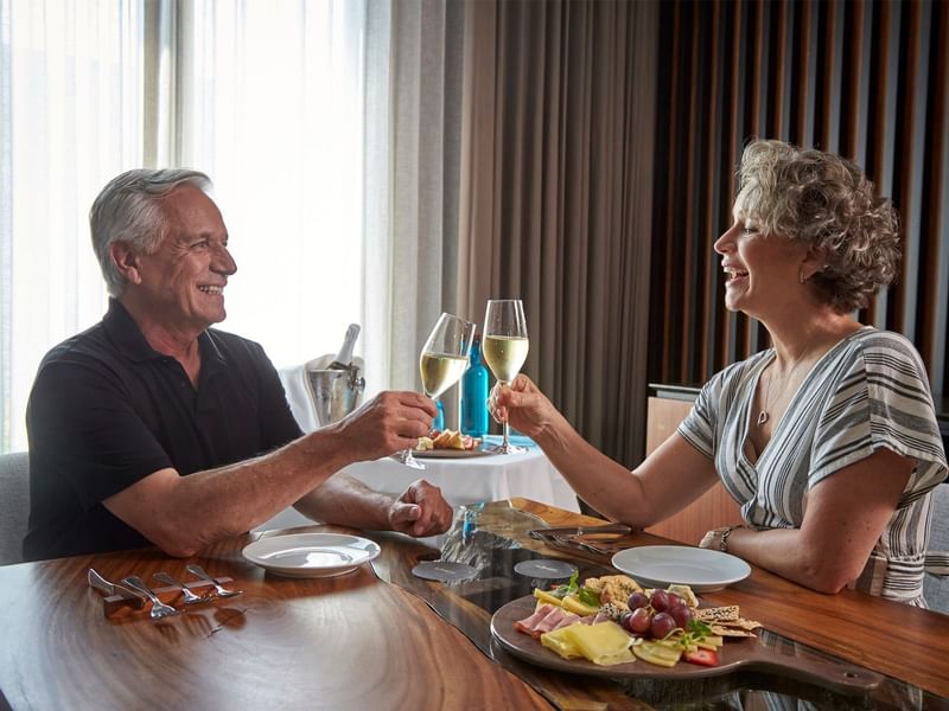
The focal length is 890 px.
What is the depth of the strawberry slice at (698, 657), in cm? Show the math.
Edges: (683, 654), (718, 660)
Actual size ≈ 3.5 cm
Size in the image = √((718 - 683)² + (660 - 654)²) = 36 px
Distance = focal length × actual size / size in the image = 890 × 3.5 / 36 = 86.5 cm
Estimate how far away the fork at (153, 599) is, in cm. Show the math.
Edges: (123, 578), (168, 616)
Actual size ≈ 7.0 cm
Size in the image = √((168 - 123)² + (616 - 578)²) = 59 px
Distance = focal length × actual size / size in the image = 890 × 7.0 / 59 = 105.6 cm
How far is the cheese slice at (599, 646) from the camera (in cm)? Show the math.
Edges: (553, 633), (625, 631)
Actual size ≈ 7.3 cm
Size in the image = √((625 - 553)² + (633 - 631)²) = 72 px
Distance = focal length × actual size / size in the image = 890 × 7.3 / 72 = 90.2 cm
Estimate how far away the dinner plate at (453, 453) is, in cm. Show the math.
Edges: (412, 455), (492, 452)
Actual size ≈ 22.2 cm
Size in the image = √((492 - 412)² + (455 - 452)²) = 80 px
Distance = focal length × actual size / size in the image = 890 × 22.2 / 80 = 247.0 cm
